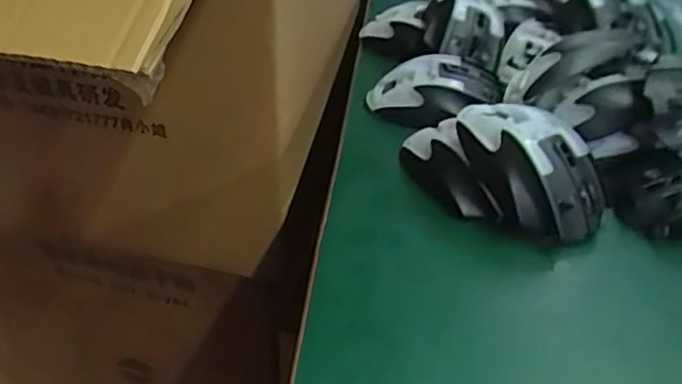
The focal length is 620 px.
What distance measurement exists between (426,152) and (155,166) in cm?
26.9

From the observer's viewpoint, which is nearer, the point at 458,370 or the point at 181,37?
the point at 458,370

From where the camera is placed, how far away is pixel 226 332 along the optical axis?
79.3cm

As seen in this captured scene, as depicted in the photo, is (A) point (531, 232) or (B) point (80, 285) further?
(B) point (80, 285)

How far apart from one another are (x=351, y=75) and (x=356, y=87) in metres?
0.038

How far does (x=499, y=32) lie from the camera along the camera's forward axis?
54.6cm

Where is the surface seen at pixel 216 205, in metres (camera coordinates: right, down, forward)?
(-0.118, 0.012, 0.583)

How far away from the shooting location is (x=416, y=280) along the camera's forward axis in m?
0.368

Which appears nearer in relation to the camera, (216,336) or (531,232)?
(531,232)

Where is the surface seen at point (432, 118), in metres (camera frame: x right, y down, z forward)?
(0.070, -0.056, 0.474)

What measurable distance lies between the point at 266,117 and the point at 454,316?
0.229 metres

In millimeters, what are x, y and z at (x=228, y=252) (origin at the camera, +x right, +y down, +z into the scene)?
(-113, 61, 625)

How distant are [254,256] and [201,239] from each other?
2.23 inches

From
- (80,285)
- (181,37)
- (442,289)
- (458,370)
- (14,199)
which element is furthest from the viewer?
(80,285)

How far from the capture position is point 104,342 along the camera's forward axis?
2.789 ft

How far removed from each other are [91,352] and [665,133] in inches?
30.33

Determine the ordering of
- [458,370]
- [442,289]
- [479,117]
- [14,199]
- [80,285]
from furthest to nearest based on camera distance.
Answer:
[80,285], [14,199], [479,117], [442,289], [458,370]

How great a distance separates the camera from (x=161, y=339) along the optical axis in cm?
82.5

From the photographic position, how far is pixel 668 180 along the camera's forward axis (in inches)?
15.61

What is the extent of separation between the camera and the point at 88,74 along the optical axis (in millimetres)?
514

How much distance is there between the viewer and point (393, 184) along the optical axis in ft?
1.427

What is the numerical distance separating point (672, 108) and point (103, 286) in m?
0.661

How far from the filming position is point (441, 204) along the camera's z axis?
1.370 feet
